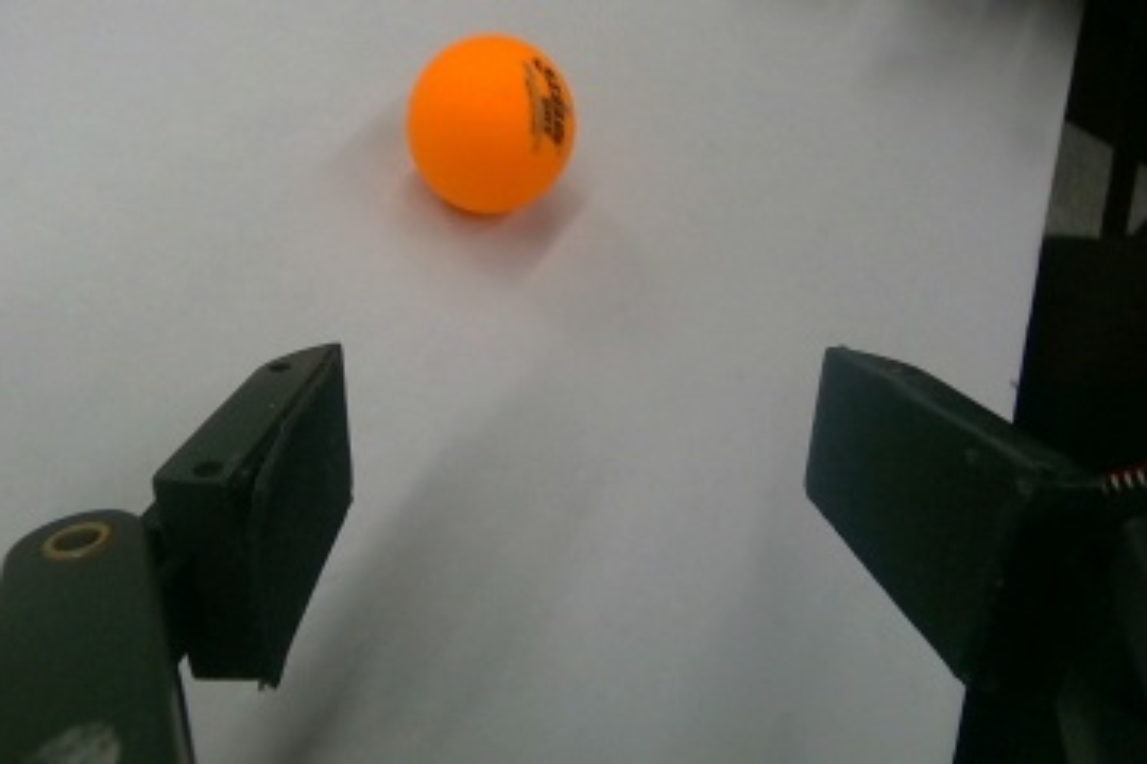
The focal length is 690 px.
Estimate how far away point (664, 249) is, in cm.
18.5
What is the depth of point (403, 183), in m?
0.179
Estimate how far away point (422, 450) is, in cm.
14.6
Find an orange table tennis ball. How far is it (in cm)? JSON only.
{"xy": [492, 106], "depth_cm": 14.9}
